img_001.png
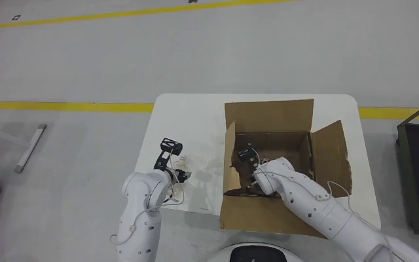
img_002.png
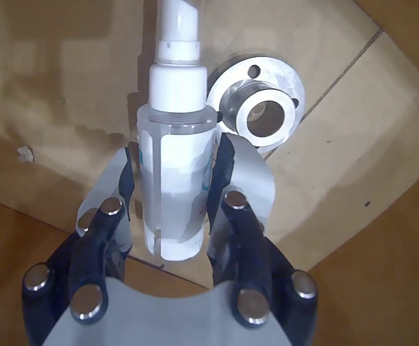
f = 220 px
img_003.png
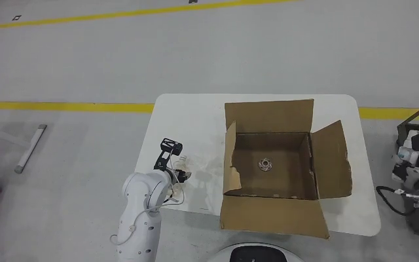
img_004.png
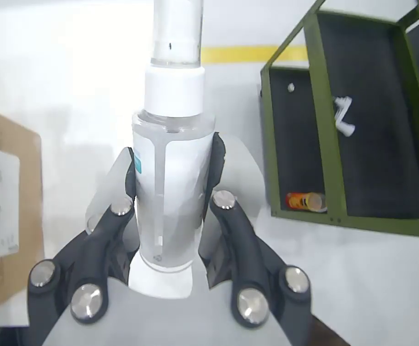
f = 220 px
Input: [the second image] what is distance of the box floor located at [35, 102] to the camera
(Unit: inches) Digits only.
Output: 4.1
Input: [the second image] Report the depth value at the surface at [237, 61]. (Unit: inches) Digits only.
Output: 4.4
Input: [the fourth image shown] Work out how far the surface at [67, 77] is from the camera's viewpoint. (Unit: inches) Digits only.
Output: 14.2
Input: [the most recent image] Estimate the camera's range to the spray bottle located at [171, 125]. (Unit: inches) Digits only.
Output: 3.6
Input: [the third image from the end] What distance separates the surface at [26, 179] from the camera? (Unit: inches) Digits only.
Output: 5.0
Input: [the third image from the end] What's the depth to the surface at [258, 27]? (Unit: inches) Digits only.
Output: 4.1
